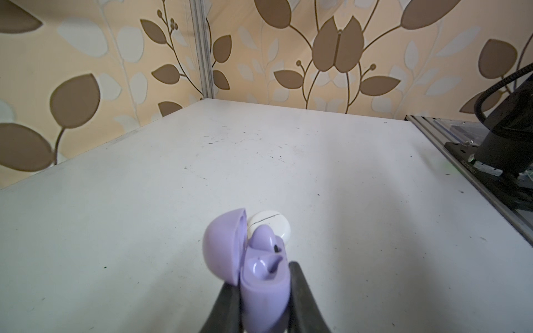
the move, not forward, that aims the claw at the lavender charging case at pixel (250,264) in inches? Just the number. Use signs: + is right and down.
[-0.2, -0.6]
